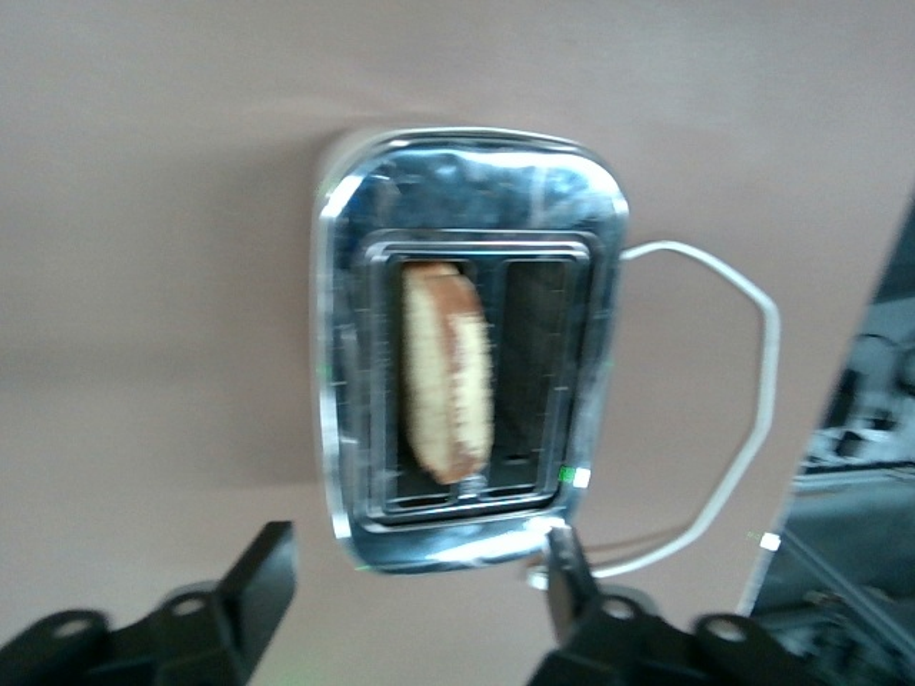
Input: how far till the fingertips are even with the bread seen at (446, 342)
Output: 9.4 cm
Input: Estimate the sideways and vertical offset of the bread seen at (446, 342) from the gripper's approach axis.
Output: right 0.5 cm, then up 5.1 cm
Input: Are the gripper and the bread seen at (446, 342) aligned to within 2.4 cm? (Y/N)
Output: N
